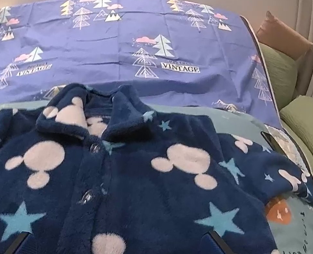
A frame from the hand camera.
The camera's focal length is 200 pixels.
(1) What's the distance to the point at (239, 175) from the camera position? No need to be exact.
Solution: 27 cm
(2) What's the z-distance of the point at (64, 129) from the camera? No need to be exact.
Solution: 26 cm
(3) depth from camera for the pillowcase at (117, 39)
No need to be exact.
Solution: 85 cm
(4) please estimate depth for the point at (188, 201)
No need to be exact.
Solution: 21 cm
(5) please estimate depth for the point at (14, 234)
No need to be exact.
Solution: 13 cm
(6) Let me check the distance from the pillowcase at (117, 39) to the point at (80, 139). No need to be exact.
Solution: 73 cm
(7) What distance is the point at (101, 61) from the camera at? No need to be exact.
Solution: 74 cm
